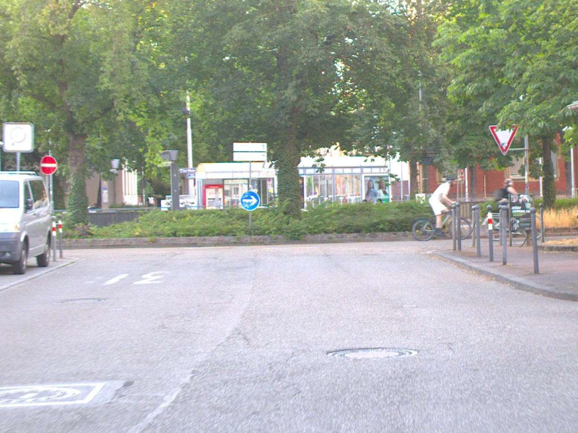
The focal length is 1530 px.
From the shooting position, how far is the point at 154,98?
45.8 m

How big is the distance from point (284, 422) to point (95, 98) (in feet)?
126

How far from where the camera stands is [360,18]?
43207mm

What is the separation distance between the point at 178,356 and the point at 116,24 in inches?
1301

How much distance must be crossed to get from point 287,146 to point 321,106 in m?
2.48

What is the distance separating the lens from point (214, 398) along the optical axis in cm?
1089

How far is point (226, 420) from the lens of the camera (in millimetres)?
9938

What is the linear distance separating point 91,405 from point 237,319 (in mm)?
6579

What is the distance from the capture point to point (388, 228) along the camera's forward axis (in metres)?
46.5

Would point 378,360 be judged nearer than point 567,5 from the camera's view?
Yes

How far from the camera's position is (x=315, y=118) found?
160 ft

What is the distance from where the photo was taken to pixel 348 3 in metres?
43.7

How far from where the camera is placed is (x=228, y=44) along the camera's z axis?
47955mm

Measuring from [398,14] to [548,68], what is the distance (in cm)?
1437

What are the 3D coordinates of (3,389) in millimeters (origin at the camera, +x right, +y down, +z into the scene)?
(-2228, 1340, 12014)

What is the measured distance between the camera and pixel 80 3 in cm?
4509

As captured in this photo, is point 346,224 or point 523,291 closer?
point 523,291

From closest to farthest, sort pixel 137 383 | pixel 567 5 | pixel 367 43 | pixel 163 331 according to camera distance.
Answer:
pixel 137 383
pixel 163 331
pixel 567 5
pixel 367 43

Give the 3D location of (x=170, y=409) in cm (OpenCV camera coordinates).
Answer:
(-81, 132, 1050)

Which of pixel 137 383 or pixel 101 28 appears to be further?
pixel 101 28

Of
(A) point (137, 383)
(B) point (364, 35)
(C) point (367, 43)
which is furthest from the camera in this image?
(B) point (364, 35)

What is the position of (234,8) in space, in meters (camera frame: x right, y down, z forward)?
(-1.69, -6.45, 47.88)

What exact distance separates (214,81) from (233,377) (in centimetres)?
3700
